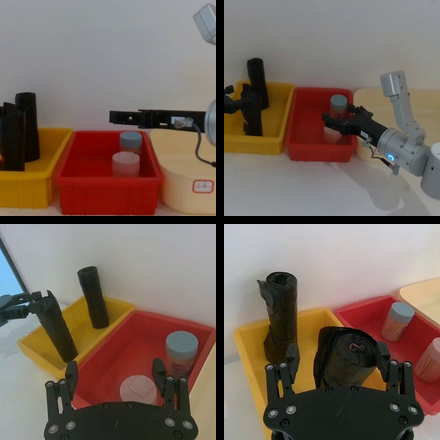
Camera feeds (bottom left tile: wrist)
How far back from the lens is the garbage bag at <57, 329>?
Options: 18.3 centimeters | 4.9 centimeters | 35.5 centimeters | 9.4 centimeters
35.5 centimeters
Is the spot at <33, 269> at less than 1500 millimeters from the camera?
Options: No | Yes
Yes
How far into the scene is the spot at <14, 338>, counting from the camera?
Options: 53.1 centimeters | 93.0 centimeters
53.1 centimeters
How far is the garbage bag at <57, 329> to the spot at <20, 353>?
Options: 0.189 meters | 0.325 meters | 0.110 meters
0.189 meters
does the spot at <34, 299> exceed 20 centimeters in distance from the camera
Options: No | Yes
Yes
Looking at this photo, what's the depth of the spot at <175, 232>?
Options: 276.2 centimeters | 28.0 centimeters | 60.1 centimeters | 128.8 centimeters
28.0 centimeters
